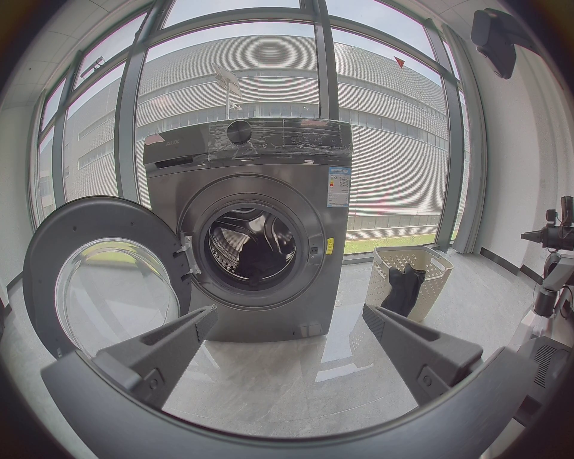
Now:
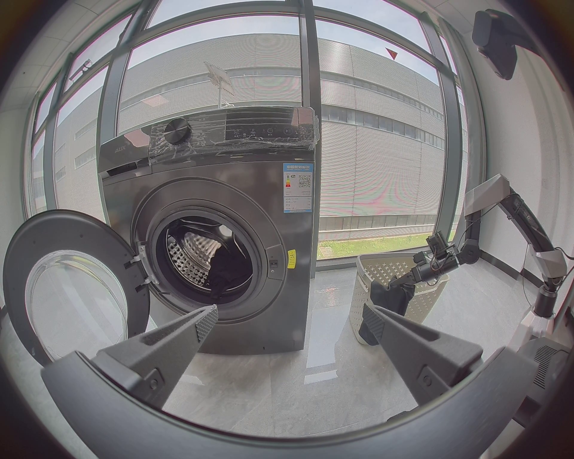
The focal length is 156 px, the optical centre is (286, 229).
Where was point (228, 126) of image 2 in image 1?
[286, 133]
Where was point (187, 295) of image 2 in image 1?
[227, 283]
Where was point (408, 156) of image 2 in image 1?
[414, 159]
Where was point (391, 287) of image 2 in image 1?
[406, 271]
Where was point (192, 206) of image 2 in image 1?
[247, 199]
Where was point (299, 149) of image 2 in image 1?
[341, 156]
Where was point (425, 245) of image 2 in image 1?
[430, 242]
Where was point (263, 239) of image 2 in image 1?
[308, 229]
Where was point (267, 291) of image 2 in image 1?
[305, 275]
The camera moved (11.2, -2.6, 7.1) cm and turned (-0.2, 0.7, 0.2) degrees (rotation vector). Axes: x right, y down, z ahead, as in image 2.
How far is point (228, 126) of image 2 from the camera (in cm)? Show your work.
Same point in image 1: (286, 133)
Lens distortion: too large to triangulate
Depth by eye ≈ 27.2 cm
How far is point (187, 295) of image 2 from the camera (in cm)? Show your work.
Same point in image 1: (227, 283)
Lens distortion: too large to triangulate
Depth by eye ≈ 41.8 cm
